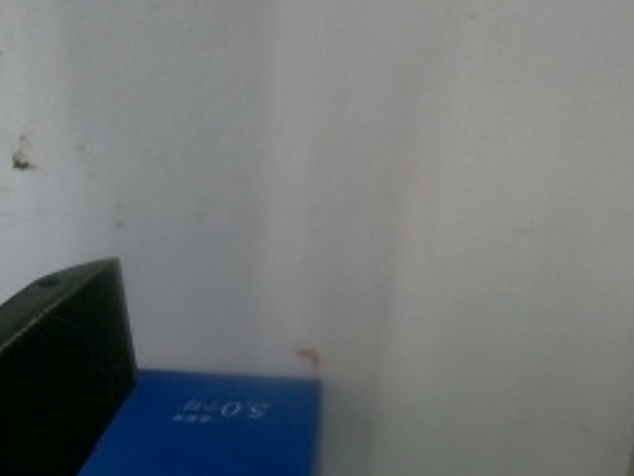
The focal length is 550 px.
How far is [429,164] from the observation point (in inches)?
8.36

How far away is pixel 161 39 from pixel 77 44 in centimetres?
3.1

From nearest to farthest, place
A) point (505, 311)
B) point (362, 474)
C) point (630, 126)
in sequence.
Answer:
point (630, 126), point (505, 311), point (362, 474)

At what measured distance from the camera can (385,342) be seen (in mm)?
232

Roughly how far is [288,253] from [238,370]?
0.188 ft

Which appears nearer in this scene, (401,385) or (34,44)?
(34,44)

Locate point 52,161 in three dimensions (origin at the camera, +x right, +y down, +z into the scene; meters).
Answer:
(-0.102, -0.029, 0.220)

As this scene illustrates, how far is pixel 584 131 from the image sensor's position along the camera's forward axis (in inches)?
8.11

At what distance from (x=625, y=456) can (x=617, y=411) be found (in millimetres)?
25

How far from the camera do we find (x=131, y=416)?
20.6cm

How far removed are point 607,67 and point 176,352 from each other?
0.670 feet

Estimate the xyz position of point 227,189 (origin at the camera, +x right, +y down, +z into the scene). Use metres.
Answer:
(-0.034, -0.019, 0.219)

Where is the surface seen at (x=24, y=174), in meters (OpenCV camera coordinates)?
(-0.114, -0.025, 0.222)

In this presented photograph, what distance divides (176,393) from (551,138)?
0.177 metres

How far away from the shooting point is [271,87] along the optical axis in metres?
0.209

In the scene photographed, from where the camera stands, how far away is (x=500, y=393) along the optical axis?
0.235 metres

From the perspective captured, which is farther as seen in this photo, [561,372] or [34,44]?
[561,372]

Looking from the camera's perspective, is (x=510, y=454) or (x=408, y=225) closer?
(x=408, y=225)

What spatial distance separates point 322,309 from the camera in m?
0.230

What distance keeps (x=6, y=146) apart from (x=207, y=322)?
0.337 feet

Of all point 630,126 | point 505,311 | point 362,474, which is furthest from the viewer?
point 362,474

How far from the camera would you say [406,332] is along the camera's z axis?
0.756 ft

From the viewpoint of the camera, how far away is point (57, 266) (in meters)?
0.230
